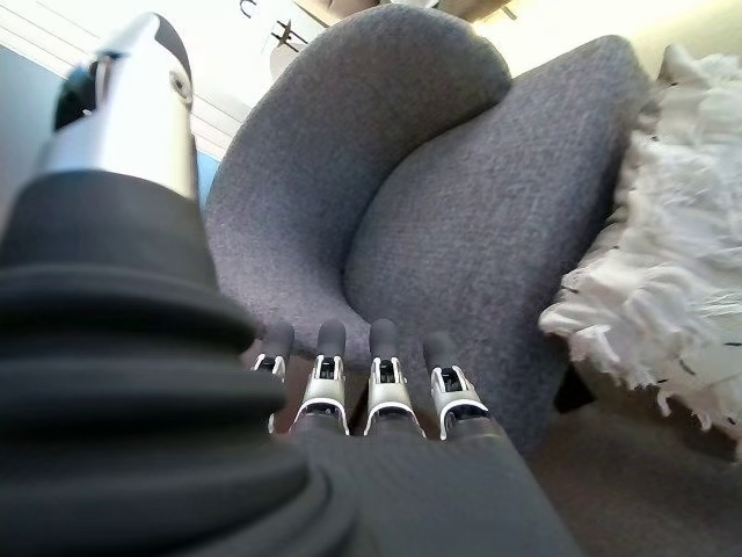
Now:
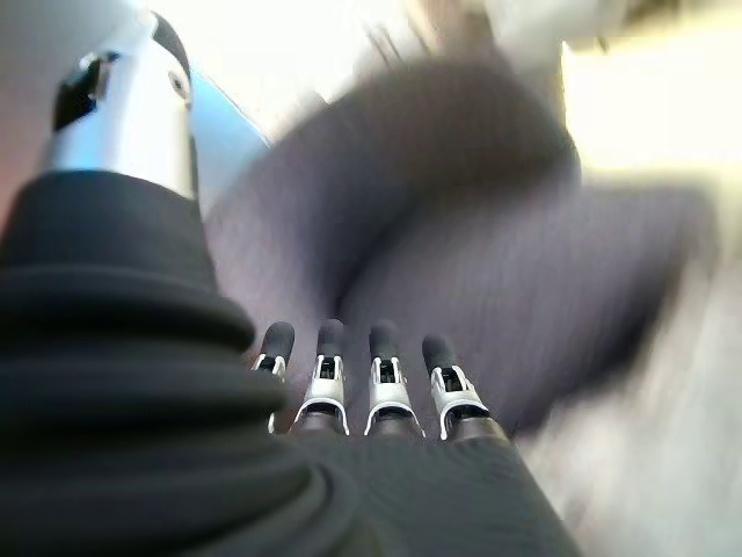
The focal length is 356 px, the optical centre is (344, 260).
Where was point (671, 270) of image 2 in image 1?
[621, 131]
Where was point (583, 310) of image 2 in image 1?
[561, 190]
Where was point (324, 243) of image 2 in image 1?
[307, 231]
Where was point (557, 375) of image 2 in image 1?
[559, 252]
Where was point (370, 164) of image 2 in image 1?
[323, 143]
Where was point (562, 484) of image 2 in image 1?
[597, 332]
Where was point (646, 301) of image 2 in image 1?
[609, 164]
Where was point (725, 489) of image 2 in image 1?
[728, 282]
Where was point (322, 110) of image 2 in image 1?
[261, 108]
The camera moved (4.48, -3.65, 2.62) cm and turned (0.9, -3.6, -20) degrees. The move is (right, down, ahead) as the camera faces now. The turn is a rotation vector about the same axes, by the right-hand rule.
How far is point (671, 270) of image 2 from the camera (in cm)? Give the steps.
In image 1: (621, 131)
Lens distortion: too large to triangulate
Depth ≈ 44.8 cm
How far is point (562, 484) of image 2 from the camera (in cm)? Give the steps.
In image 1: (597, 332)
Lens distortion: too large to triangulate
Depth ≈ 34.7 cm
